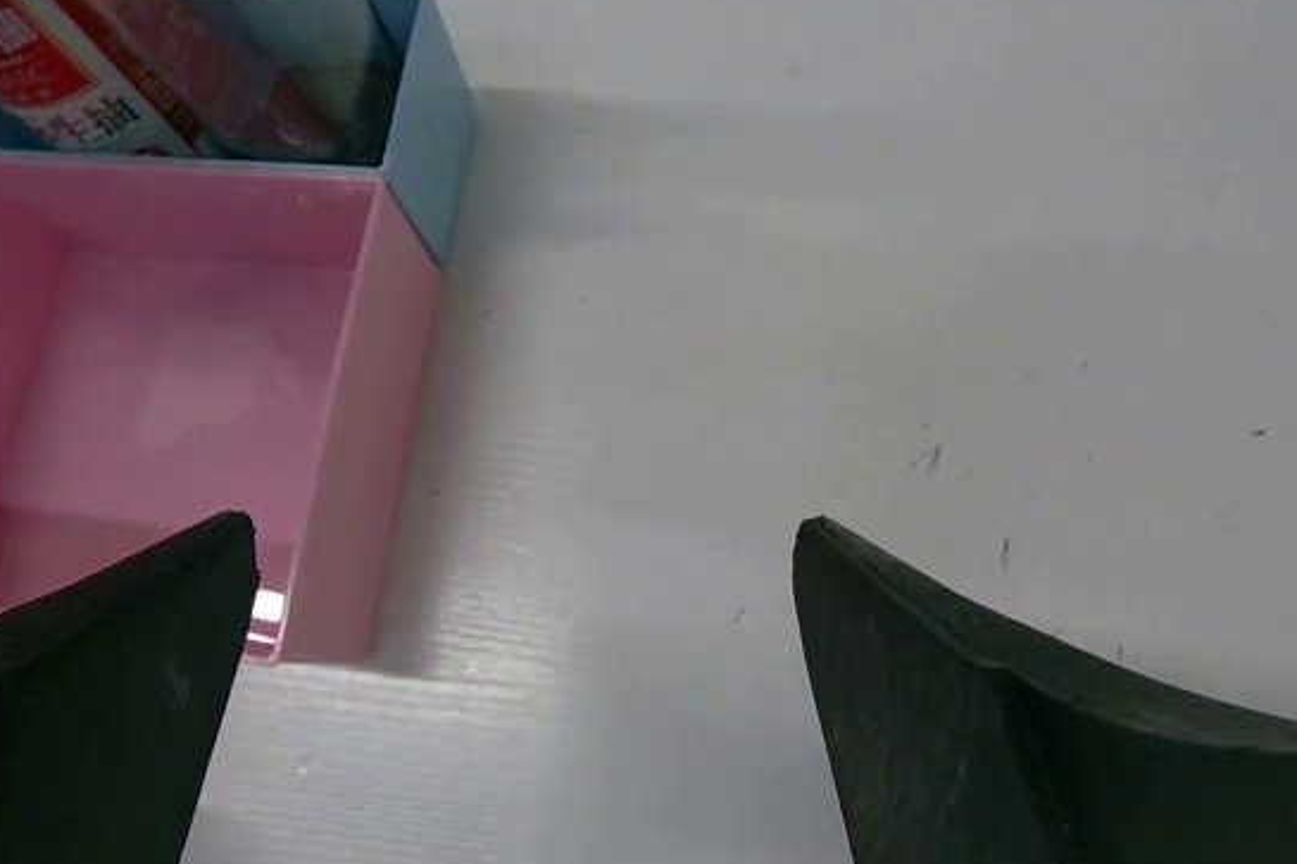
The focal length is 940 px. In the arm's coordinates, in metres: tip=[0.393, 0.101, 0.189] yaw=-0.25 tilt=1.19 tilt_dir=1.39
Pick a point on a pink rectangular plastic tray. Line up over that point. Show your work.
Pink rectangular plastic tray: pixel (348, 379)
Spot straight below the gripper: (628, 634)
Offset right in the image ≈ -0.076 m
Offset up in the image ≈ 0.069 m
Image right, in the arm's axes = (cos(yaw), sin(yaw)) = (cos(-0.25), sin(-0.25)) = (0.969, -0.247)
Image up, in the arm's axes = (-sin(yaw), cos(yaw)) = (0.247, 0.969)
Move = offset right × image right + offset up × image up = -0.076 × (0.969, -0.247) + 0.069 × (0.247, 0.969) = (-0.057, 0.086) m
Goal = tip + move = (0.393, 0.101) + (-0.057, 0.086) = (0.336, 0.187) m
Length of the move = √((-0.057)² + 0.086²) = 0.103 m
Lined up before the move (within 0.02 m)? 0.103 ≥ 0.02, so no
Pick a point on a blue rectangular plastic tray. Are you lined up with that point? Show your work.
Blue rectangular plastic tray: pixel (443, 91)
Spot straight below the gripper: (628, 634)
Offset right in the image ≈ -0.057 m
Offset up in the image ≈ 0.185 m
Image right, in the arm's axes = (cos(yaw), sin(yaw)) = (cos(-0.25), sin(-0.25)) = (0.969, -0.247)
Image up, in the arm's axes = (-sin(yaw), cos(yaw)) = (0.247, 0.969)
Move = offset right × image right + offset up × image up = -0.057 × (0.969, -0.247) + 0.185 × (0.247, 0.969) = (-0.010, 0.193) m
Goal = tip + move = (0.393, 0.101) + (-0.010, 0.193) = (0.383, 0.294) m
Length of the move = √((-0.010)² + 0.193²) = 0.193 m
Lined up (within 0.02 m)? 0.193 ≥ 0.02, so no
